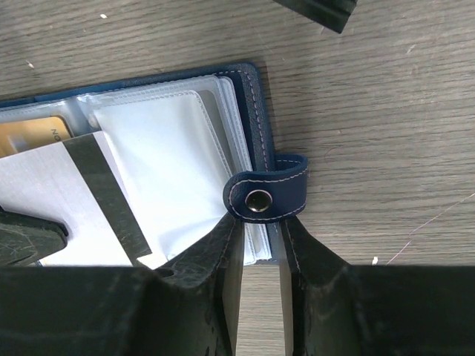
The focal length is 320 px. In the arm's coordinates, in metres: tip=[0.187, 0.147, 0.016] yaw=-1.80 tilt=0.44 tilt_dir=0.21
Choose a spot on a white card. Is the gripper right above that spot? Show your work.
White card: pixel (40, 186)
Going straight down, the gripper lands at: (260, 215)
Gap right in the picture ≈ -0.097 m
Gap up in the picture ≈ 0.015 m
Picture right, in the arm's axes = (cos(yaw), sin(yaw)) = (cos(-1.80), sin(-1.80)) = (-0.227, -0.974)
Picture up, in the arm's axes = (-sin(yaw), cos(yaw)) = (0.974, -0.227)
Move = gap right × picture right + gap up × picture up = -0.097 × (-0.227, -0.974) + 0.015 × (0.974, -0.227) = (0.037, 0.091) m
Goal = tip + move = (0.187, 0.147) + (0.037, 0.091) = (0.224, 0.238) m
Distance to move = √(0.037² + 0.091²) = 0.098 m
Lined up (within 0.02 m)? 0.098 ≥ 0.02, so no
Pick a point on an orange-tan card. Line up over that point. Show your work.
Orange-tan card: pixel (14, 136)
Going straight down, the gripper lands at: (260, 215)
Gap right in the picture ≈ -0.114 m
Gap up in the picture ≈ 0.033 m
Picture right, in the arm's axes = (cos(yaw), sin(yaw)) = (cos(-1.80), sin(-1.80)) = (-0.227, -0.974)
Picture up, in the arm's axes = (-sin(yaw), cos(yaw)) = (0.974, -0.227)
Move = gap right × picture right + gap up × picture up = -0.114 × (-0.227, -0.974) + 0.033 × (0.974, -0.227) = (0.058, 0.104) m
Goal = tip + move = (0.187, 0.147) + (0.058, 0.104) = (0.245, 0.251) m
Distance to move = √(0.058² + 0.104²) = 0.119 m
Lined up before moving (within 0.02 m)? 0.119 ≥ 0.02, so no
